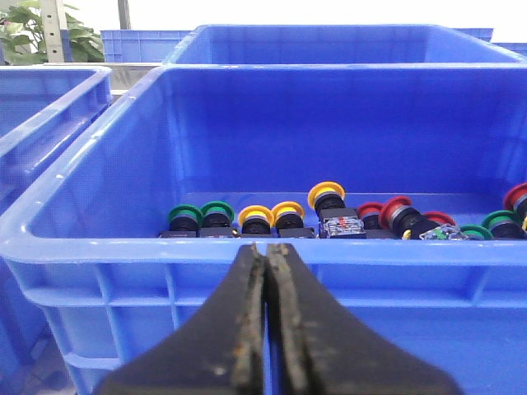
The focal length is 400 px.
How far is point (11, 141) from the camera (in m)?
0.266
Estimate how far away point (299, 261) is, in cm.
10.9
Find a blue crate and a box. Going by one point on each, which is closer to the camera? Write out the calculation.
Blue crate: at (125, 45), depth ≈ 139.3 cm
Box: at (212, 44), depth ≈ 72.1 cm
Compare the depths: 72.1 < 139.3
Closer: box
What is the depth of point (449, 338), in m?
0.197
